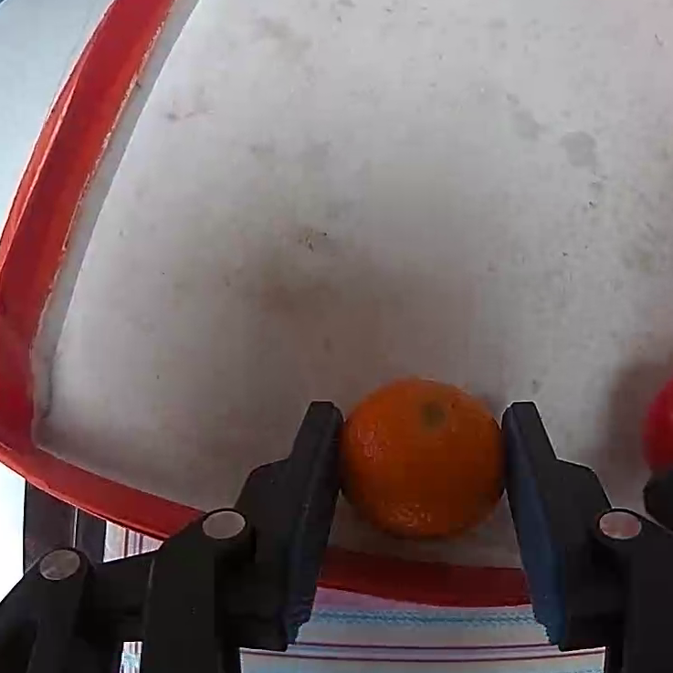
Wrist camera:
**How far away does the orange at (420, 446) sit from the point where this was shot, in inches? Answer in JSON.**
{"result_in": 4.1}

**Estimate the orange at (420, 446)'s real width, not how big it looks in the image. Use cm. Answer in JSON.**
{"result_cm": 3.2}

